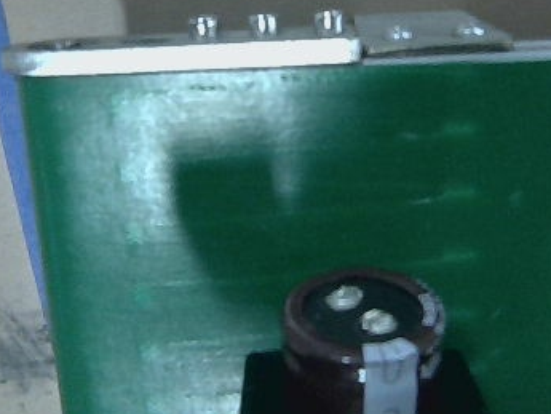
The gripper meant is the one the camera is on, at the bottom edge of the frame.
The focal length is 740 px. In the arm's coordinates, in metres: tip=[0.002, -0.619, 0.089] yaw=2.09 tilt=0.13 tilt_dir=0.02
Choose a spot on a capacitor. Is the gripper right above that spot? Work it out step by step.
Capacitor: pixel (363, 328)
Where the gripper would land: (352, 397)
Gap right in the image: about 0.002 m
Gap up in the image: about 0.024 m
Image right, in the arm's axes = (cos(yaw), sin(yaw)) = (cos(2.09), sin(2.09)) = (-0.496, 0.868)
Image up, in the arm's axes = (-sin(yaw), cos(yaw)) = (-0.868, -0.496)
Move = gap right * image right + gap up * image up = 0.002 * (-0.496, 0.868) + 0.024 * (-0.868, -0.496) = (-0.022, -0.010) m
Target = tip + move = (0.002, -0.619) + (-0.022, -0.010) = (-0.020, -0.629) m
Distance to move = sqrt((-0.022)^2 + (-0.010)^2) = 0.024 m
Lined up (within 0.02 m)? 0.024 >= 0.02, so no
